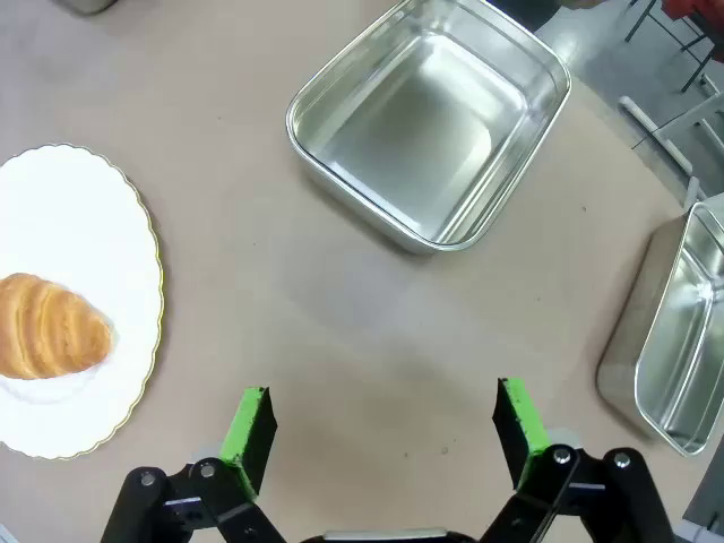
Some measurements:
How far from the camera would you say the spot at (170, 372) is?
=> Around 9.2 inches.
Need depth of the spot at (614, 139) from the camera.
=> Maybe 11.8 inches.
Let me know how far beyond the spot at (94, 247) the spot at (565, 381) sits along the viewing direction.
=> Just about 1.4 inches.
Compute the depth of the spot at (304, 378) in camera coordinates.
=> Approximately 9.6 inches.
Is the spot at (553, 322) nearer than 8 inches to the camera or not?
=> No.
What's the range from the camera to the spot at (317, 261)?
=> 10.1 inches or so.
